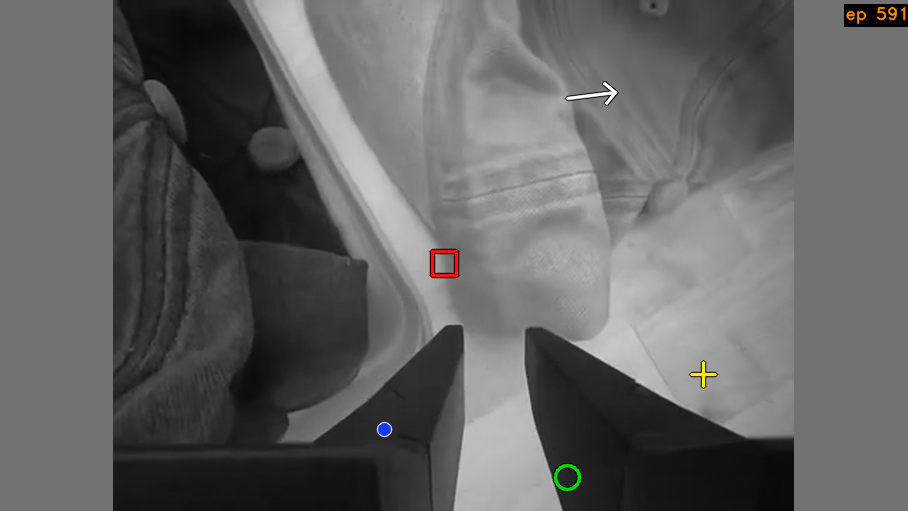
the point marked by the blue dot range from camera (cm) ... 6.1
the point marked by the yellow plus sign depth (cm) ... 16.8
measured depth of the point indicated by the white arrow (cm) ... 15.5
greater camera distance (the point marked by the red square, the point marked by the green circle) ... point marked by the red square
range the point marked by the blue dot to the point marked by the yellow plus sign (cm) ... 14.8
